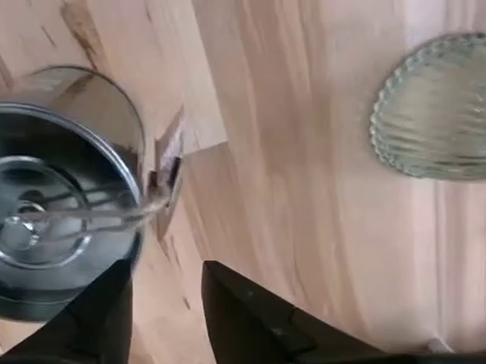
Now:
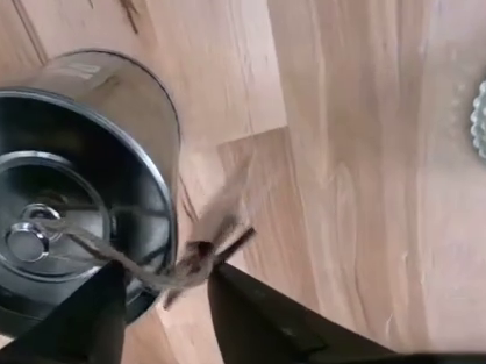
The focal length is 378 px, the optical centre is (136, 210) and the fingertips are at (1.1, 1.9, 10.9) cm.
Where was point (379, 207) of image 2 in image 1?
[308, 207]
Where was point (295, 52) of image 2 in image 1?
[229, 80]
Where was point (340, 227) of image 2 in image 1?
[278, 225]
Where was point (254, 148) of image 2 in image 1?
[201, 161]
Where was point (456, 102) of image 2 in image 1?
[358, 119]
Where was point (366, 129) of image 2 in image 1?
[291, 142]
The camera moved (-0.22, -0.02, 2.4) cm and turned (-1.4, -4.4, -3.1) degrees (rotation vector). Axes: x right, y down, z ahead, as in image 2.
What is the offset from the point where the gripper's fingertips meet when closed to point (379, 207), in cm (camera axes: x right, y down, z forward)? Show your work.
Match in image 1: (308, 207)
Lens distortion: small
Corrected for the turn = (308, 207) rotated by (1.4, 4.4, 3.1) degrees = (345, 208)
Disparity in x = 345 − 379 = -34 px
Pixels from centre = 345 − 136 = 209 px
Depth = (focal length × move right − pixels from centre × move ahead) ÷ disparity = (378 × (-0.22) − 209 × 2.4) ÷ (-34) = (-83.16 − 501.6) ÷ (-34) = -584.76 ÷ (-34) = 17.2 cm
Right of the camera = (x − centre x) × depth ÷ focal length = (379 − 136) × 17.2 ÷ 378 = 11.1 cm
Down from the camera = (y − centre y) × depth ÷ focal length = (207 − 210) × 17.2 ÷ 378 = -0.1 cm
From the fingertips = (right, down, depth) − fingertips = (11.1, -0.1, 17.2) − (1.1, 1.9, 10.9) = (10.0, -2.0, 6.3) cm
Would closing now pinch that exact spot? no
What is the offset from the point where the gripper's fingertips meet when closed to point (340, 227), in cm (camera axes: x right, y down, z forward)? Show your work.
Match in image 1: (278, 225)
Lens distortion: small
Corrected for the turn = (278, 225) rotated by (1.4, 4.4, 3.1) degrees = (311, 225)
Disparity in x = 311 − 340 = -29 px
Pixels from centre = 311 − 136 = 175 px
Depth = (focal length × move right − pixels from centre × move ahead) ÷ disparity = (378 × (-0.22) − 175 × 2.4) ÷ (-29) = (-83.16 − 420) ÷ (-29) = -503.16 ÷ (-29) = 17.4 cm
Right of the camera = (x − centre x) × depth ÷ focal length = (340 − 136) × 17.4 ÷ 378 = 9.4 cm
Down from the camera = (y − centre y) × depth ÷ focal length = (227 − 210) × 17.4 ÷ 378 = 0.8 cm
From the fingertips = (right, down, depth) − fingertips = (9.4, 0.8, 17.4) − (1.1, 1.9, 10.9) = (8.3, -1.1, 6.5) cm
Would closing now pinch that exact spot? no
